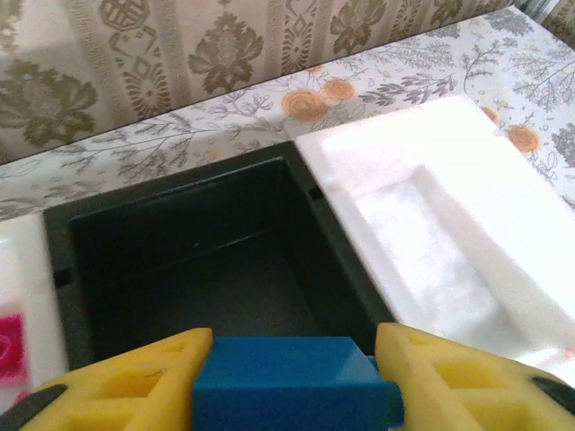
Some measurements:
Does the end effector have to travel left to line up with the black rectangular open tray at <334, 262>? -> no
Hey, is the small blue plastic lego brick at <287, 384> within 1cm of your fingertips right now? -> no
